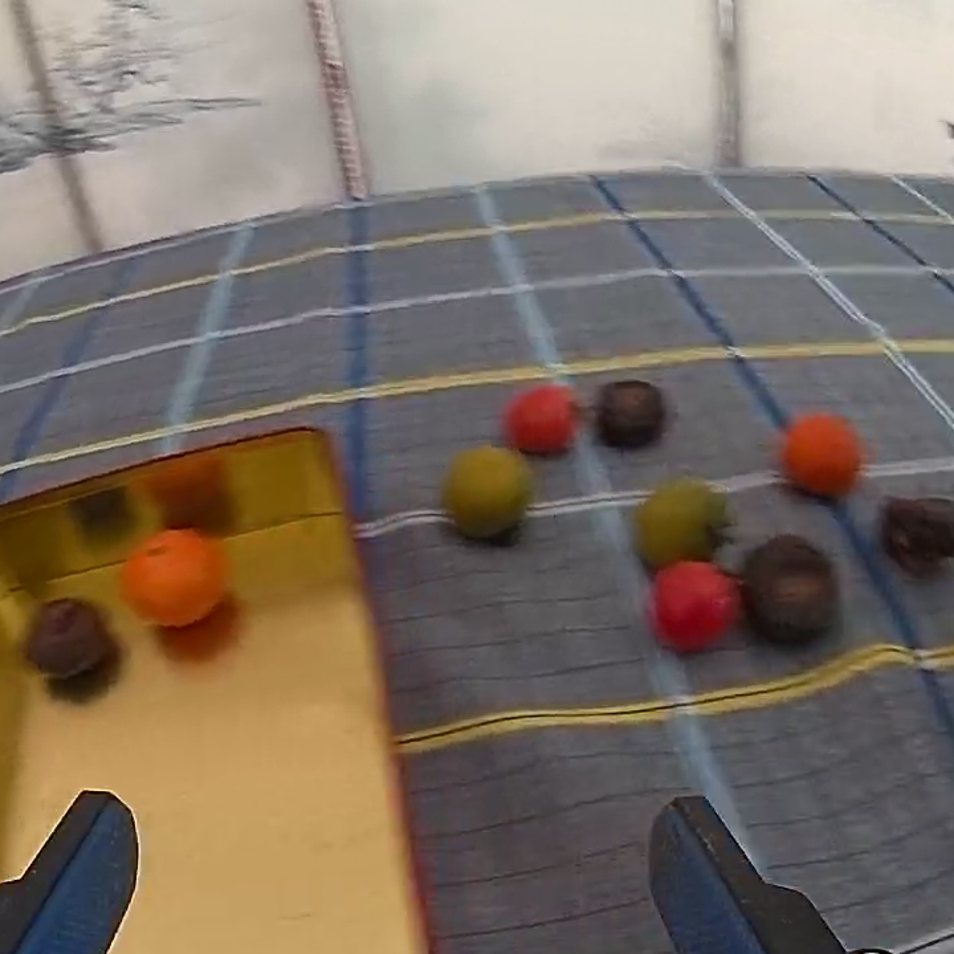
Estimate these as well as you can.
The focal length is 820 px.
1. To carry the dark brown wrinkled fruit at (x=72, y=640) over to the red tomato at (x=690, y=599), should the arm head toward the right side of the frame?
yes
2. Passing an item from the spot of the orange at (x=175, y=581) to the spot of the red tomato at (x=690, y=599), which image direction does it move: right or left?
right
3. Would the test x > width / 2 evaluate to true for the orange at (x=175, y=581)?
no
